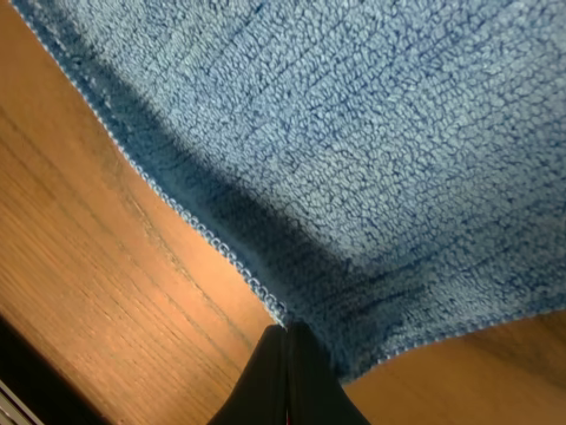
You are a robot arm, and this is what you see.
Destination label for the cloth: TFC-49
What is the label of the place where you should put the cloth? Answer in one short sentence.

The cloth should go to the place labelled TFC-49.

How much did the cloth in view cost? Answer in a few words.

Can't tell from the photo

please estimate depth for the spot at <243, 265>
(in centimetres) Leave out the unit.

12.1

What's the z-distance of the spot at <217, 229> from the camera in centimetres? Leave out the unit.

12.3

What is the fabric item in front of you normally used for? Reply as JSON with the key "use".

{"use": "wiping or drying things"}

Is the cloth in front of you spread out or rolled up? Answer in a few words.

Spread out

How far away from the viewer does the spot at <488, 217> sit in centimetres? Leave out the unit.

9.0

